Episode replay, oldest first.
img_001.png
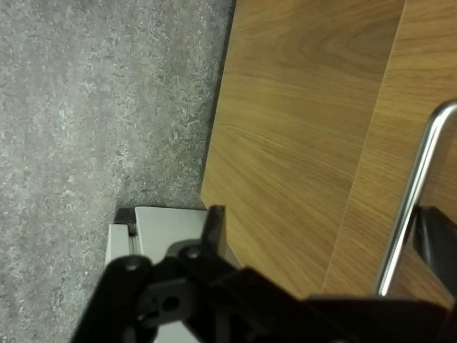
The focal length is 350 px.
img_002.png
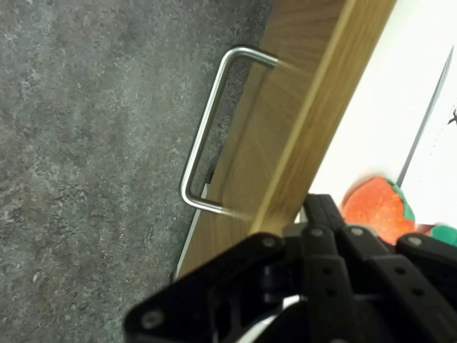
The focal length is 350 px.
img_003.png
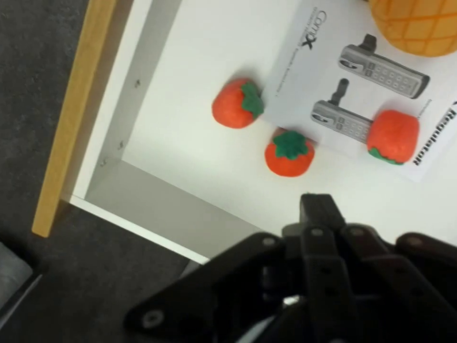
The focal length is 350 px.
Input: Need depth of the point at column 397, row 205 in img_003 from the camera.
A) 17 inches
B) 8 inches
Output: A)
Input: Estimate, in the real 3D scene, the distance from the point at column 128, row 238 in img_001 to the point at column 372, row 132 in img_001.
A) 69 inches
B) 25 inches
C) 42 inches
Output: B)
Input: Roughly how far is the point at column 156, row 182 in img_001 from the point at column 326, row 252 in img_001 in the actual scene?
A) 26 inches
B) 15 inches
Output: A)
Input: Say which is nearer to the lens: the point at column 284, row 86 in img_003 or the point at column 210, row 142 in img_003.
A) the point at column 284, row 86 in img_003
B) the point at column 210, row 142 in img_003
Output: A)
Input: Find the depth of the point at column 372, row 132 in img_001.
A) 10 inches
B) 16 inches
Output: A)
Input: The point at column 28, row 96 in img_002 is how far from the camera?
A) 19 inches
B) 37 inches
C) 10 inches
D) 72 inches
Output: B)
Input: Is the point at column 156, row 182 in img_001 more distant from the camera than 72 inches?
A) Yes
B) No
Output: B)
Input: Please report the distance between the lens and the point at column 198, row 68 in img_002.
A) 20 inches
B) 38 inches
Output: B)
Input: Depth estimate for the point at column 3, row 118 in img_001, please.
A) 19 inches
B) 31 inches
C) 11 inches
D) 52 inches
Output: B)
